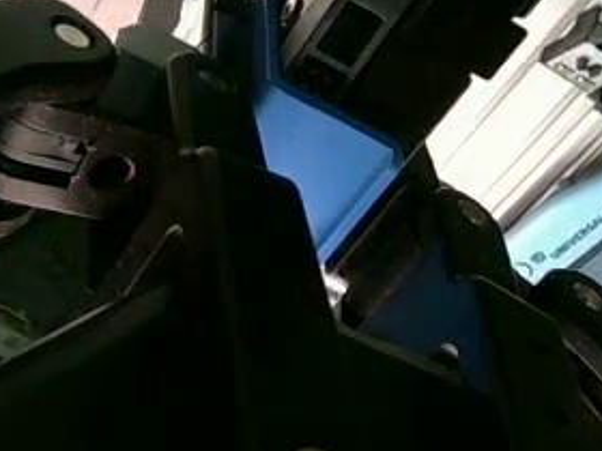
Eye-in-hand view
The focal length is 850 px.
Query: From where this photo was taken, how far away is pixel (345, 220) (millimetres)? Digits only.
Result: 139
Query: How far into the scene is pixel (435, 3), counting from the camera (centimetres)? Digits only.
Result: 12.6
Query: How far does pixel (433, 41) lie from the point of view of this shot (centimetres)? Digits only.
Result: 12.9
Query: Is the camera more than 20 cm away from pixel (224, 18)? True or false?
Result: False.
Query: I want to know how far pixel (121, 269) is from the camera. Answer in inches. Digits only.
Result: 4.0
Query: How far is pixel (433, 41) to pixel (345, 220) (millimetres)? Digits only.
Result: 32
